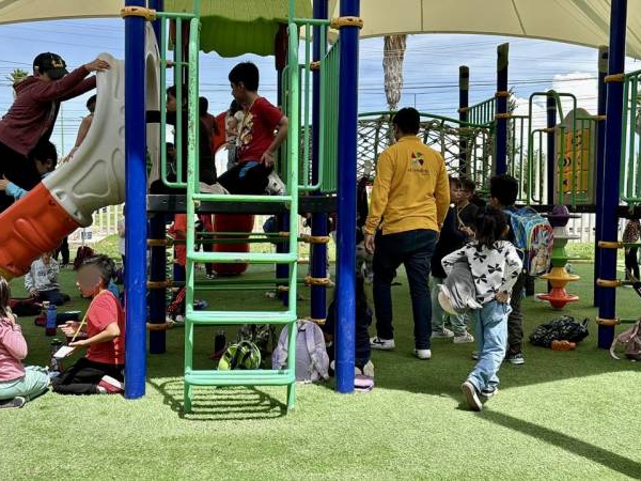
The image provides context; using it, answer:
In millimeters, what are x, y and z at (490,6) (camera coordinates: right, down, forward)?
(2913, -3992, 12009)

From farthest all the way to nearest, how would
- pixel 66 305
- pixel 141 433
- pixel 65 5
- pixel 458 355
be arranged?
pixel 65 5 → pixel 66 305 → pixel 458 355 → pixel 141 433

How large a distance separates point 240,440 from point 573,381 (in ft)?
9.02

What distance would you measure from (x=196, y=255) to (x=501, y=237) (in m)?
2.13

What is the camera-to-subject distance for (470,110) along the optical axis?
11386 millimetres

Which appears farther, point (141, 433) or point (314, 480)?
point (141, 433)

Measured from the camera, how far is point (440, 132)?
1039 cm

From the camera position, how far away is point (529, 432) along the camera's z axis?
13.4ft

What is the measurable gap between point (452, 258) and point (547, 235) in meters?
2.13

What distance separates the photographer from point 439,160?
6105mm

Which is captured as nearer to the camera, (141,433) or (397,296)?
(141,433)

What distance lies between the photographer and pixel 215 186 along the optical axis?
17.7 feet

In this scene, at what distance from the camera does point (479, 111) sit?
11.1m

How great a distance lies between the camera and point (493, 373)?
468 cm

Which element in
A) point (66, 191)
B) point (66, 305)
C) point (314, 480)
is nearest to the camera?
point (314, 480)

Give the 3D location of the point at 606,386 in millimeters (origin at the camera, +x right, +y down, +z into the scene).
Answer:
(2094, 1069, 5156)

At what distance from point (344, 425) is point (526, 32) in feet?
32.7

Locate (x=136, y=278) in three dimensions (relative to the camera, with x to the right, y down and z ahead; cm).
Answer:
(-122, 25, 461)

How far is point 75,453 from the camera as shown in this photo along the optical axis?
3612 mm

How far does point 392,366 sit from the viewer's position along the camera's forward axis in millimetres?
5761

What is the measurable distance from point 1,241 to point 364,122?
5.98m

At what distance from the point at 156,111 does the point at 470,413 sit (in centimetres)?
314

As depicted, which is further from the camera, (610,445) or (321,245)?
(321,245)
